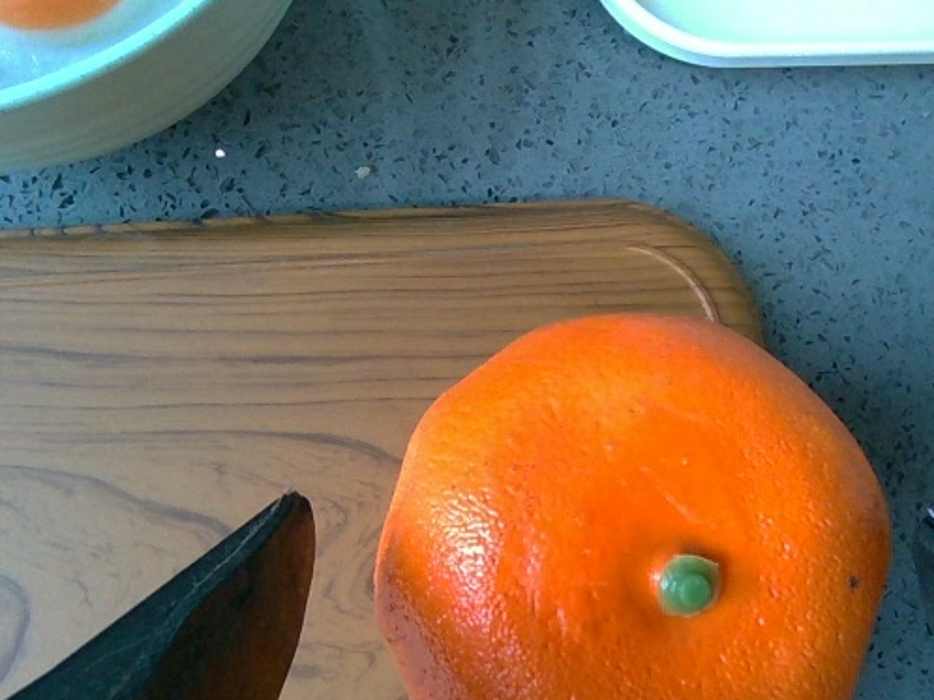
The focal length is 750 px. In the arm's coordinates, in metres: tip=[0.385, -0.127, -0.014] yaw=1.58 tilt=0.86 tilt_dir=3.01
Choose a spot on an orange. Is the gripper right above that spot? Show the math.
Orange: pixel (636, 545)
Going straight down, the gripper lands at: (606, 521)
Gap right in the picture ≈ 0.001 m
Gap up in the picture ≈ -0.004 m
Picture right, in the arm's axes = (cos(yaw), sin(yaw)) = (cos(1.58), sin(1.58)) = (-0.009, 1.000)
Picture up, in the arm's axes = (-sin(yaw), cos(yaw)) = (-1.000, -0.009)
Move = gap right * picture right + gap up * picture up = 0.001 * (-0.009, 1.000) + (-0.004) * (-1.000, -0.009) = (0.004, 0.001) m
Target = tip + move = (0.385, -0.127) + (0.004, 0.001) = (0.389, -0.126) m
Distance to move = sqrt(0.004^2 + 0.001^2) = 0.004 m
Lined up (within 0.02 m)? 0.004 < 0.02, so yes
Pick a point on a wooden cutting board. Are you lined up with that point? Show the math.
Wooden cutting board: pixel (152, 380)
Going straight down, the gripper lands at: (606, 521)
Gap right in the picture ≈ -0.078 m
Gap up in the picture ≈ 0.031 m
Picture right, in the arm's axes = (cos(yaw), sin(yaw)) = (cos(1.58), sin(1.58)) = (-0.009, 1.000)
Picture up, in the arm's axes = (-sin(yaw), cos(yaw)) = (-1.000, -0.009)
Move = gap right * picture right + gap up * picture up = -0.078 * (-0.009, 1.000) + 0.031 * (-1.000, -0.009) = (-0.030, -0.078) m
Target = tip + move = (0.385, -0.127) + (-0.030, -0.078) = (0.355, -0.205) m
Distance to move = sqrt((-0.030)^2 + (-0.078)^2) = 0.084 m
Lined up (within 0.02 m)? 0.084 >= 0.02, so no
